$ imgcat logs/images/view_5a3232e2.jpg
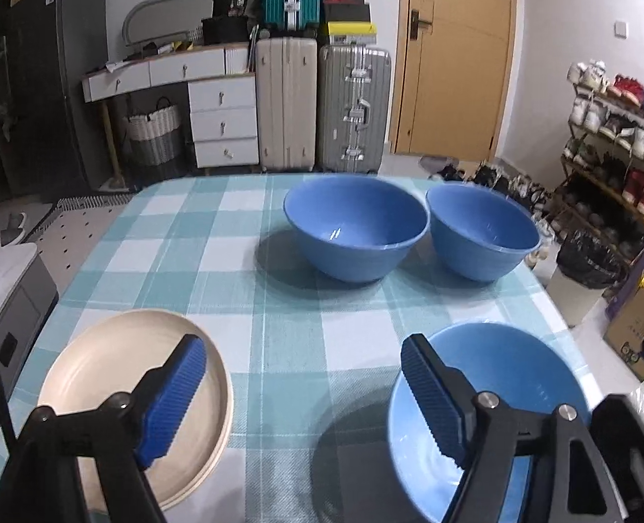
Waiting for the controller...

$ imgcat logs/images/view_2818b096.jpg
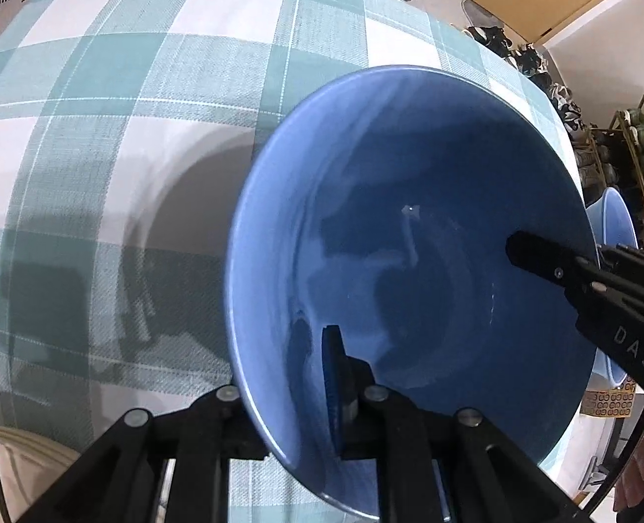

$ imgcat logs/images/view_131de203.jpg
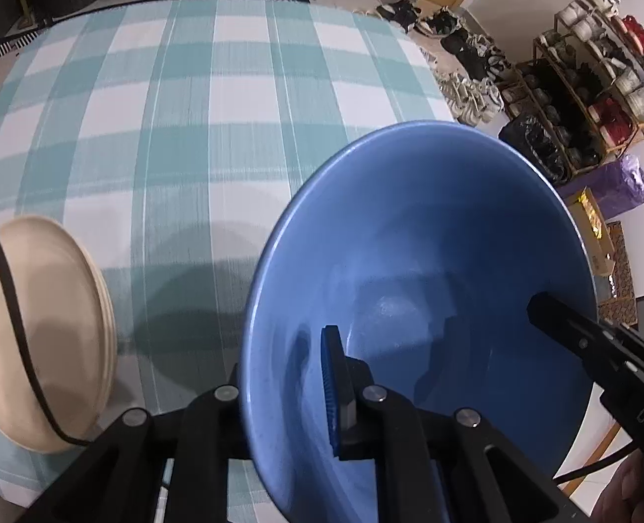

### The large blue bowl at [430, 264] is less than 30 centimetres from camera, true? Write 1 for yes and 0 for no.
1

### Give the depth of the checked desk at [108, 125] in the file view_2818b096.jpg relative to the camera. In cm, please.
approximately 13 centimetres

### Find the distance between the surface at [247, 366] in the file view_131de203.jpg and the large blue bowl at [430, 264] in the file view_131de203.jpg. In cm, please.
approximately 12 centimetres

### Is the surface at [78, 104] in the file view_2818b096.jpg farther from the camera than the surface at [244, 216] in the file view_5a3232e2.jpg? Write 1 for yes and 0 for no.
0

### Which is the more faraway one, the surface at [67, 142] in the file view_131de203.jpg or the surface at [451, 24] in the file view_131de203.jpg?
the surface at [451, 24] in the file view_131de203.jpg

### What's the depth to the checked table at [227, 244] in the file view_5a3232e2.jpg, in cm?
approximately 41 centimetres

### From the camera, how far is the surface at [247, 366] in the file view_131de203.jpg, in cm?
approximately 7 centimetres

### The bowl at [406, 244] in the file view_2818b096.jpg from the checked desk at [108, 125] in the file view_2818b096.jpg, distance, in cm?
approximately 18 centimetres

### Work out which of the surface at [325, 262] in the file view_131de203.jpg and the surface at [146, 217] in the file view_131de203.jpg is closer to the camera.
the surface at [325, 262] in the file view_131de203.jpg

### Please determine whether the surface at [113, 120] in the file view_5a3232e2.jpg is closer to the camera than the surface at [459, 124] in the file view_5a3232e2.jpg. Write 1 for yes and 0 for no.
1

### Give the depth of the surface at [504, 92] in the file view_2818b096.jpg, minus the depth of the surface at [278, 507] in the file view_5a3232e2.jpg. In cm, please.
9 centimetres

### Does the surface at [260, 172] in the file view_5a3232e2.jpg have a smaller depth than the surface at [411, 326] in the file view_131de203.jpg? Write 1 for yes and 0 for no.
0

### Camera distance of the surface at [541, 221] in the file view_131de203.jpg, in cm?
approximately 12 centimetres

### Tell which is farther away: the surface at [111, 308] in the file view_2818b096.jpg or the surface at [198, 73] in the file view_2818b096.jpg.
the surface at [198, 73] in the file view_2818b096.jpg

